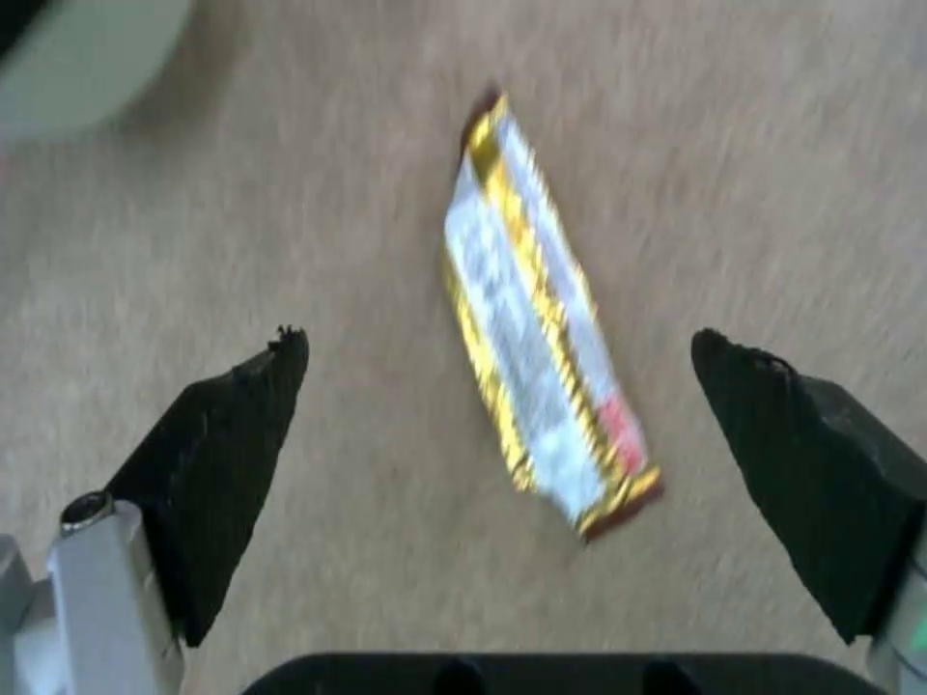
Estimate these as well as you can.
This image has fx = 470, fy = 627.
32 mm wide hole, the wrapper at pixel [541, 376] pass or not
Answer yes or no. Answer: no
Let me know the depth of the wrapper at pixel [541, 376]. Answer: approximately 10.3 in
